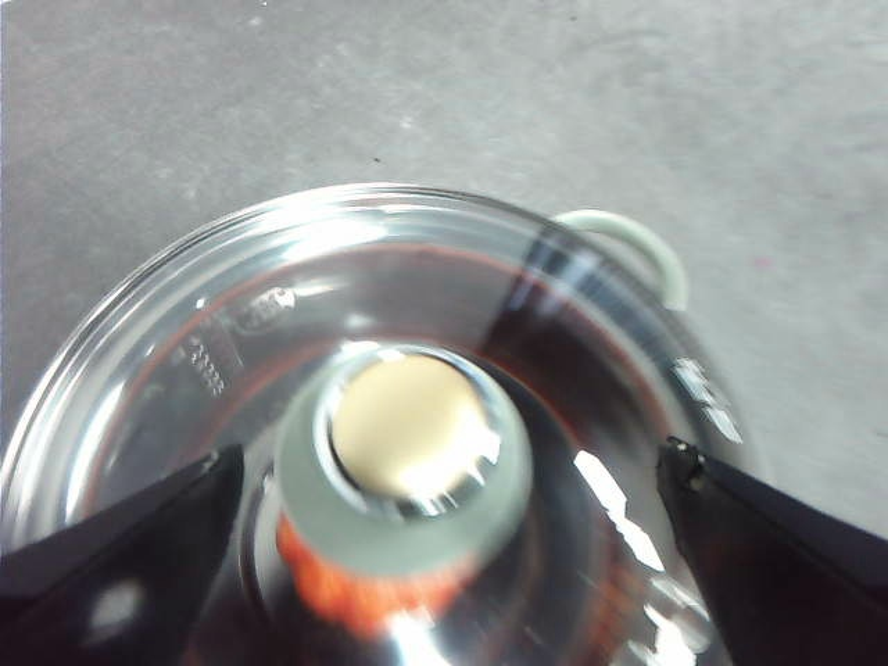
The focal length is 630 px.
Question: Give a pixel on a knob, and its distance along the optical axis in cm. Don't guess: give N/A if it isn't shown.
Answer: x=410, y=432, 16.0 cm

